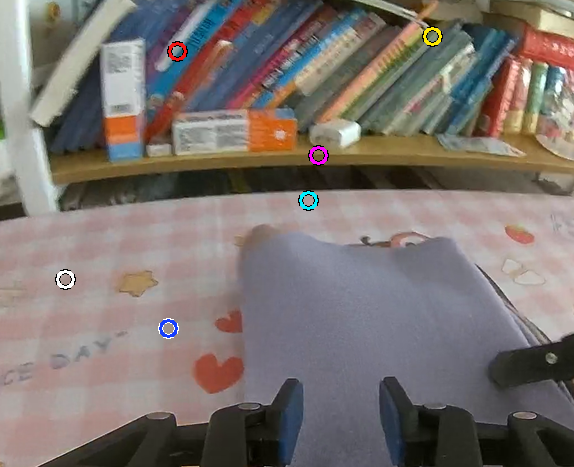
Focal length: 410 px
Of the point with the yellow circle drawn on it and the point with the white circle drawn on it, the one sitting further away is the point with the yellow circle drawn on it.
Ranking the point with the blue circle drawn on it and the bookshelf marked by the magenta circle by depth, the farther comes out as the bookshelf marked by the magenta circle.
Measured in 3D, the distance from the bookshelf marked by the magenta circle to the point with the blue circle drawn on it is 28.4 centimeters.
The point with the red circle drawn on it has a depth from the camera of 46.6 centimeters.
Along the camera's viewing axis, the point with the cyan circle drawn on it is 47.0 centimeters out.
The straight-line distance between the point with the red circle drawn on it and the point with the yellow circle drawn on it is 32.7 centimeters.
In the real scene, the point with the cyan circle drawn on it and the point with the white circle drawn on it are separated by 27.3 centimeters, point to point.
